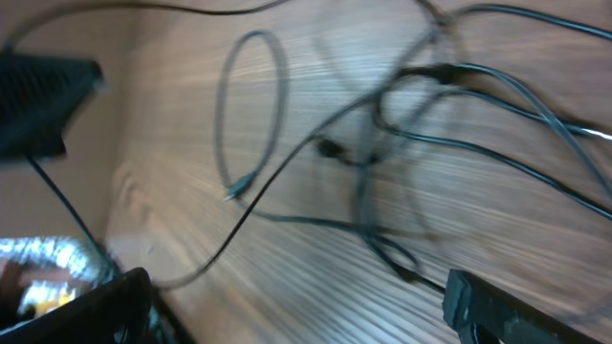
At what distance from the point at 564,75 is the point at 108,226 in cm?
95.2

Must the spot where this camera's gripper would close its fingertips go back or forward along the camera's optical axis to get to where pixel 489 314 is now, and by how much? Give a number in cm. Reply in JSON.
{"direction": "back", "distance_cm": 1.9}

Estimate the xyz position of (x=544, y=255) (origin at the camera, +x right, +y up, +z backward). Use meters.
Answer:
(0.121, -0.042, -0.154)

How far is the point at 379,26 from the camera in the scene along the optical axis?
9.27 inches

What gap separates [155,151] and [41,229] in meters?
0.448

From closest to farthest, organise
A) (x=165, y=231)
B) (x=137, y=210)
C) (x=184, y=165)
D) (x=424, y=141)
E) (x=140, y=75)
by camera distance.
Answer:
1. (x=424, y=141)
2. (x=184, y=165)
3. (x=165, y=231)
4. (x=137, y=210)
5. (x=140, y=75)

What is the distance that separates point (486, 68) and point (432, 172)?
2.67 inches

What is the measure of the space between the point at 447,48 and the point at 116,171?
0.837 metres

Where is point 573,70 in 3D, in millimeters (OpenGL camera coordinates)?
(132, 49, -150)

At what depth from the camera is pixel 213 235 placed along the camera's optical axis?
39.9 cm

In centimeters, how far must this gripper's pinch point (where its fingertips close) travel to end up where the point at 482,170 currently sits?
13.7

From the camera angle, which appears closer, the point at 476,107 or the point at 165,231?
the point at 476,107

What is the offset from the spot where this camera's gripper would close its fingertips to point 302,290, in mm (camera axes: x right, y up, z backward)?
(0, -72, -181)

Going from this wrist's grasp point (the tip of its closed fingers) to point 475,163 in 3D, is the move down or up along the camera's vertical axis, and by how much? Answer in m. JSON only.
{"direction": "up", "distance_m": 0.039}

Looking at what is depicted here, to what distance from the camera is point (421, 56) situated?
20.8 cm

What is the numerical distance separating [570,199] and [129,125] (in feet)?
2.646

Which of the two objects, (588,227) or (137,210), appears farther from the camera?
(137,210)

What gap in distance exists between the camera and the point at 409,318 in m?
0.203

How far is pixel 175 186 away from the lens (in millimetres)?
503

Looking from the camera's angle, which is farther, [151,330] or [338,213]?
[151,330]

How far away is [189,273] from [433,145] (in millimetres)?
385

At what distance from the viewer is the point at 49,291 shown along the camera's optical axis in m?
1.163

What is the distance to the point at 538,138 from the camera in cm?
15.9

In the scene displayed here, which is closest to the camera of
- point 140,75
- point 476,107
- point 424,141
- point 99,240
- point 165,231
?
point 476,107

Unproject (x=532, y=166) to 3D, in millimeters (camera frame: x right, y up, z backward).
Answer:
(119, 2, -160)

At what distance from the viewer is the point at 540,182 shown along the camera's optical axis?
0.157 m

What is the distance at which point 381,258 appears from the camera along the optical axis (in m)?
0.221
